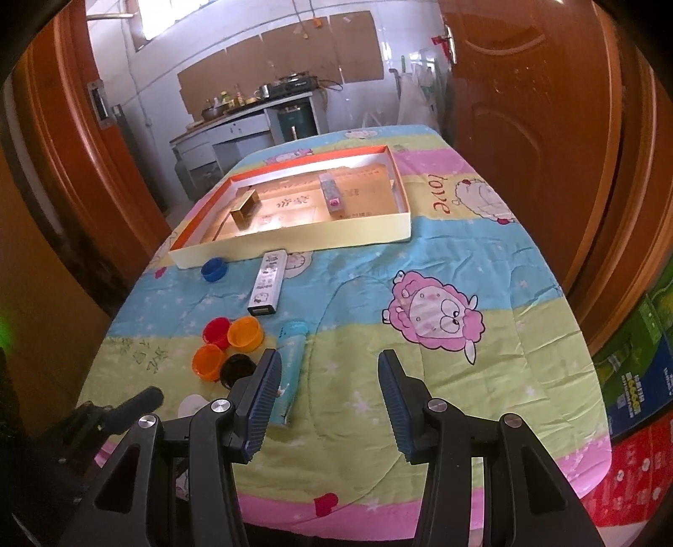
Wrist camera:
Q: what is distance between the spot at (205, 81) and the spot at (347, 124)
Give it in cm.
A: Around 140.0 cm
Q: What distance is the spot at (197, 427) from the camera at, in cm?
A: Around 6.3 cm
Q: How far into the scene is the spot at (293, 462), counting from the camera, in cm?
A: Around 13.5 cm
